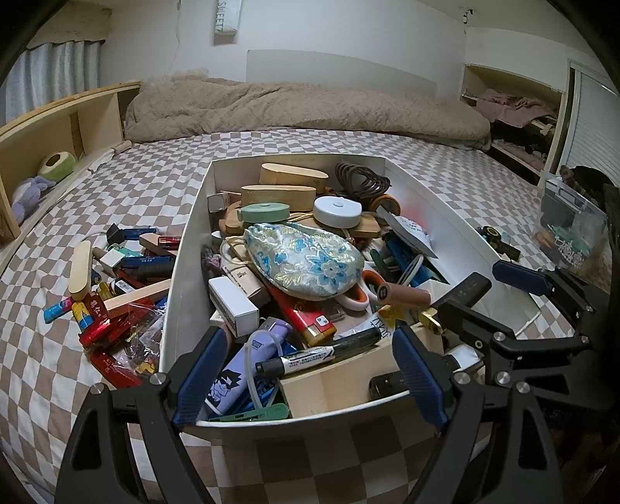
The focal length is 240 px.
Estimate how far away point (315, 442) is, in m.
0.155
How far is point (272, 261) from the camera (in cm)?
17.4
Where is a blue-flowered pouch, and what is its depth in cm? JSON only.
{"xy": [313, 264], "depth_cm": 17.2}
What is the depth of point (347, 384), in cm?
12.9
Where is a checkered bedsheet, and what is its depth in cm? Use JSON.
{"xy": [151, 184], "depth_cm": 47.1}
